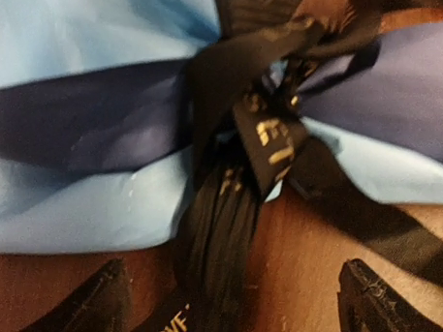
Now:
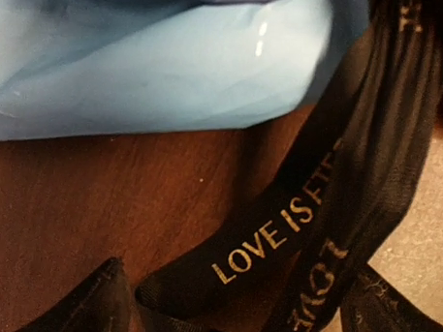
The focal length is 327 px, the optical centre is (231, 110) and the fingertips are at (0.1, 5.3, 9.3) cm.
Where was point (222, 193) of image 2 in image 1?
[147, 289]
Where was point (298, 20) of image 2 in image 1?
[159, 182]
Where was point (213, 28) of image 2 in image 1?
[101, 192]
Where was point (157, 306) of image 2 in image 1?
out of view
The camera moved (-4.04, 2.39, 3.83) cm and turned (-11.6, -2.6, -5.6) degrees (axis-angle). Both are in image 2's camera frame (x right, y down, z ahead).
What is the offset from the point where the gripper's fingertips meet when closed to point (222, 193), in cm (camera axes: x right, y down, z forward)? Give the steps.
Match in image 1: (147, 289)
Lens distortion: too large to triangulate
Estimated depth: about 12.8 cm
Right of the camera = (x - centre x) * depth / focal length = (222 - 231) * 12.8 / 327 = -0.4 cm
Down from the camera = (y - centre y) * depth / focal length = (193 - 110) * 12.8 / 327 = 3.2 cm
From the fingertips = (right, down, depth) - fingertips = (-0.4, 3.2, 12.8) - (0.1, 5.3, 9.3) = (-0.5, -2.1, 3.5) cm
Between the fingers? no
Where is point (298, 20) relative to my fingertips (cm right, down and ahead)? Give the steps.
Match in image 1: (159, 182)
Lens distortion: small
Without the rotation = (159, 182) rotated by (11.6, 2.6, 5.6) degrees = (173, 108)
Disparity in x = 173 - 298 = -125 px
Pixels from centre = 173 - 231 = -58 px
Depth = (focal length * move right - pixels from centre * move ahead) / disparity = (327 * (-4.04) - (-58) * 3.83) / (-125) = (-1321.08 - (-222.14)) / (-125) = -1098.94 / (-125) = 8.8 cm
Right of the camera = (x - centre x) * depth / focal length = (298 - 231) * 8.8 / 327 = 1.8 cm
Down from the camera = (y - centre y) * depth / focal length = (20 - 110) * 8.8 / 327 = -2.4 cm
From the fingertips = (right, down, depth) - fingertips = (1.8, -2.4, 8.8) - (0.1, 5.3, 9.3) = (1.7, -7.7, -0.5) cm
Between the fingers? no
